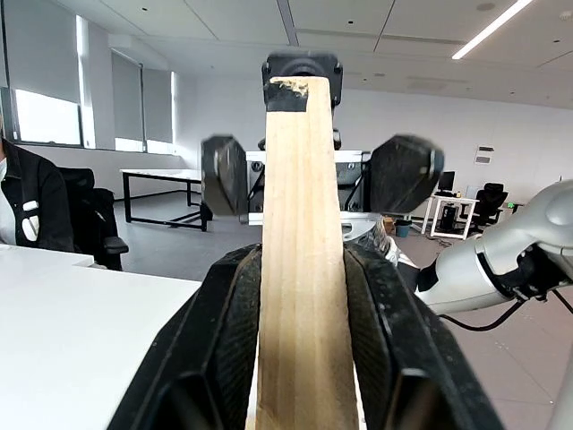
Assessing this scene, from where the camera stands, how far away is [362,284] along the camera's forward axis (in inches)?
2.82

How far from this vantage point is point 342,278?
0.087 meters

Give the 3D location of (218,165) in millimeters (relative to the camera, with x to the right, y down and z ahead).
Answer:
(-33, -29, 115)

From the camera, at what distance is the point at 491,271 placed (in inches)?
10.75

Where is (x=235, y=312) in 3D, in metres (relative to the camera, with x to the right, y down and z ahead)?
(-0.014, 0.019, 0.064)

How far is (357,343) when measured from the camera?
0.239 ft

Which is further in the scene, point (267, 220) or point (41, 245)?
point (41, 245)

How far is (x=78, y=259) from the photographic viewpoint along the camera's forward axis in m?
0.732

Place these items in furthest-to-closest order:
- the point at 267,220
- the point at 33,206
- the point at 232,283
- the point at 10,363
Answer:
the point at 33,206, the point at 10,363, the point at 267,220, the point at 232,283

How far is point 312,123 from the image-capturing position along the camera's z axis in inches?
4.61

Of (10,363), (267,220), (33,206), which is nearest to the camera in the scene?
(267,220)

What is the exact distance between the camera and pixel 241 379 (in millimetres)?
66

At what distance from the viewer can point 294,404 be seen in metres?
0.075

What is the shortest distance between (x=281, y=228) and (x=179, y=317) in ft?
0.148

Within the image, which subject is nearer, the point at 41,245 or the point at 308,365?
the point at 308,365

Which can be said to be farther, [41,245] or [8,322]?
[41,245]

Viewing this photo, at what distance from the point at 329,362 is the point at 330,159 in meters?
0.075

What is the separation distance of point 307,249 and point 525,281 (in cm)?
27.4

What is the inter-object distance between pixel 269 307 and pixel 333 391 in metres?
0.029

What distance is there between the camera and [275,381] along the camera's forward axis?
7.7cm

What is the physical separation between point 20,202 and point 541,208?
4.064ft

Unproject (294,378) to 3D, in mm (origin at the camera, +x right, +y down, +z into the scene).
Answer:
(0, 41, 77)

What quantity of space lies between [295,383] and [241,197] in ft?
0.308
